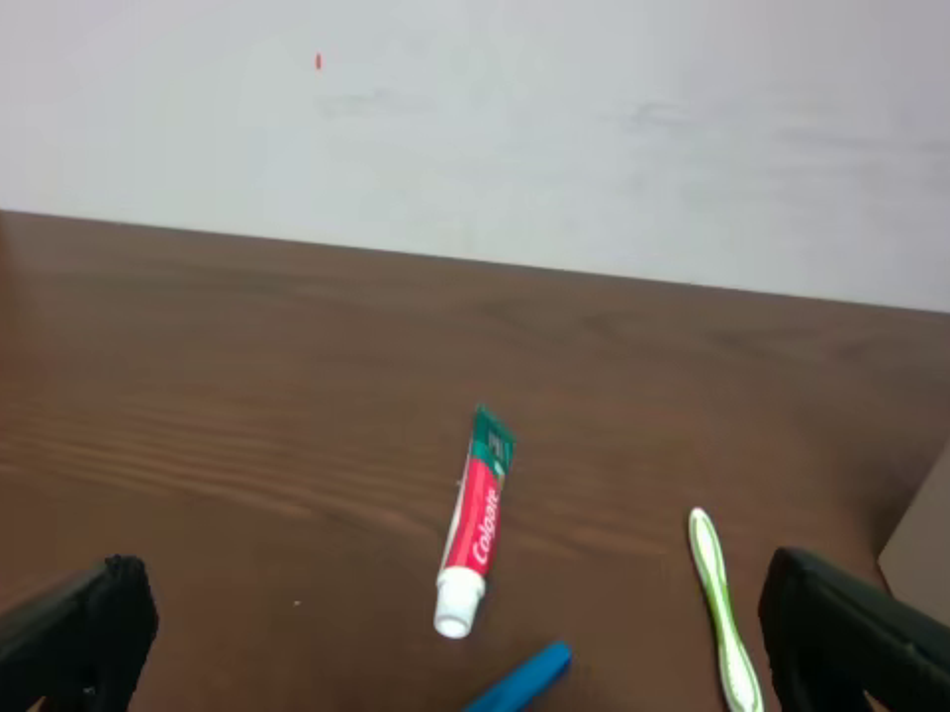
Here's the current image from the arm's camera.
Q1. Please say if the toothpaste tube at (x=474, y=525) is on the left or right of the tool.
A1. Right.

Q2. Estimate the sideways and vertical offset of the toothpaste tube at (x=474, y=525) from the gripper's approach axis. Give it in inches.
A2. Right by 1 inch, down by 5 inches.

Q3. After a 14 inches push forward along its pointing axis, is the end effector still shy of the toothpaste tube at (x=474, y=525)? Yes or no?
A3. No.

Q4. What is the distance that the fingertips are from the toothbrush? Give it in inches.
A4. 10 inches.

